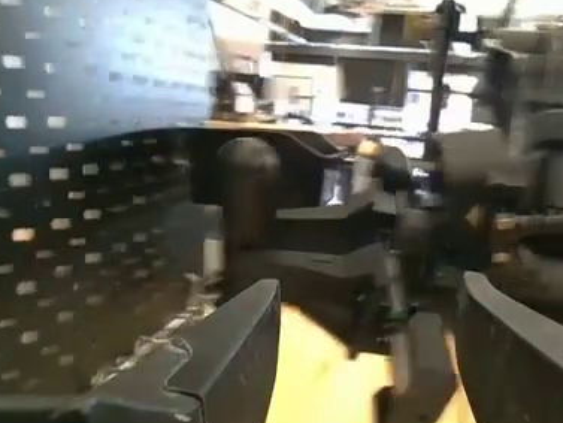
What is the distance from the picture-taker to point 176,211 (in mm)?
381

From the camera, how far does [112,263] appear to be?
0.31 meters

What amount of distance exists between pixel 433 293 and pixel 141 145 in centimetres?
21.3

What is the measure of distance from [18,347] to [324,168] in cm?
20.5

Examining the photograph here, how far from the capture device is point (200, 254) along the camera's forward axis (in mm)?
424

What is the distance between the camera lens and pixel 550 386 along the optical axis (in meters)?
0.07

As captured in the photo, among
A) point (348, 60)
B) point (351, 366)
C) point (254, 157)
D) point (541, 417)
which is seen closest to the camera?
point (541, 417)

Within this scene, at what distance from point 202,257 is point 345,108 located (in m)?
4.61

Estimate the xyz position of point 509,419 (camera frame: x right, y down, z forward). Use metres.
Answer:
(0.038, 0.035, 0.076)

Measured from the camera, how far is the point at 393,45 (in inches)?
181.91

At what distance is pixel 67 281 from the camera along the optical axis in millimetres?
271

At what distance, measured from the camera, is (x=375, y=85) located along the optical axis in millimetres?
4712

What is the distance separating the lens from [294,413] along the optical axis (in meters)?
0.46

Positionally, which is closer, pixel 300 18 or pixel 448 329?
pixel 448 329

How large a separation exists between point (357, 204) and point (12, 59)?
18.0 centimetres

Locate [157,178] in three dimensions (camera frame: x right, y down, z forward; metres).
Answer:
(-0.087, -0.023, 0.352)

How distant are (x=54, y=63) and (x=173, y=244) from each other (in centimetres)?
16.5

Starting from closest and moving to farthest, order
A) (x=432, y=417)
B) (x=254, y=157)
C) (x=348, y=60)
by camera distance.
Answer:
(x=432, y=417) → (x=254, y=157) → (x=348, y=60)

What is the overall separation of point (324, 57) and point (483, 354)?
5099mm

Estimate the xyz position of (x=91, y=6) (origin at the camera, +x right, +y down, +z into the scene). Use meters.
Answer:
(-0.103, -0.112, 0.275)

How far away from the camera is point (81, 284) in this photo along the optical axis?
28.2 cm

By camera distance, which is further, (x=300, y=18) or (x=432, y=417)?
(x=300, y=18)

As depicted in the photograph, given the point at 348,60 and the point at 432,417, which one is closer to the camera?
the point at 432,417
